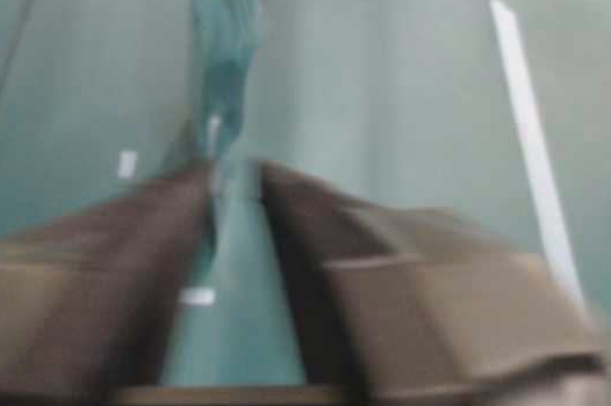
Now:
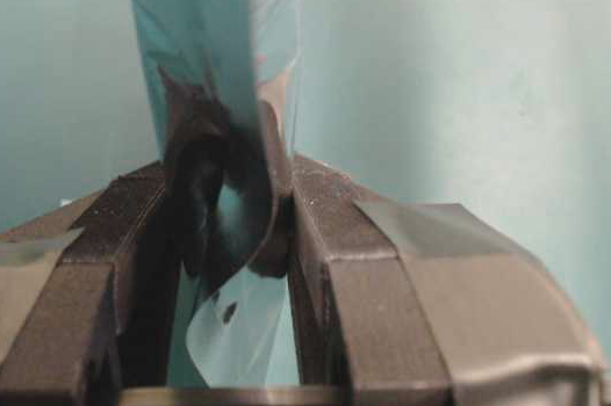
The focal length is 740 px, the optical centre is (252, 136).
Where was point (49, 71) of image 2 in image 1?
[131, 113]
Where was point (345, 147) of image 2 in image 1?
[259, 152]
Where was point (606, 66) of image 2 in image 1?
[382, 126]
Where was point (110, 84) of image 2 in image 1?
[158, 120]
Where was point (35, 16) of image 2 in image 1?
[124, 90]
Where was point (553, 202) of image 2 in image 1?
[348, 179]
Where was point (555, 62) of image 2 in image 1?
[358, 122]
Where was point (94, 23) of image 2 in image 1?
[150, 94]
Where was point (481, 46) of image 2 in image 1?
[325, 114]
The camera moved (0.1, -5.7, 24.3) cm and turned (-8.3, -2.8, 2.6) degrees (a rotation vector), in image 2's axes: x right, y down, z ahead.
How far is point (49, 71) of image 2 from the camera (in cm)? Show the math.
Same point in image 1: (131, 113)
Lens distortion: small
Corrected for the turn = (131, 113) rotated by (8.3, 2.8, -2.6) degrees = (163, 10)
Disparity in x = 163 - 49 = 114 px
Pixels from centre = 163 - 252 = -89 px
Depth = (focal length × move right - pixels from centre × move ahead) / disparity = (740 × 0.1 - (-89) × 24.3) / 114 = (74 - (-2162.7)) / 114 = 2236.7 / 114 = 19.6 cm
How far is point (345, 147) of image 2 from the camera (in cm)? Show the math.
Same point in image 1: (259, 152)
Lens distortion: small
Corrected for the turn = (259, 152) rotated by (8.3, 2.8, -2.6) degrees = (294, 43)
Disparity in y = 43 - 147 = -104 px
Pixels from centre = 43 - 136 = -93 px
Depth = (focal length × move down - pixels from centre × move ahead) / disparity = (740 × (-5.7) - (-93) × 24.3) / (-104) = (-4218 - (-2259.9)) / (-104) = -1958.1 / (-104) = 18.8 cm
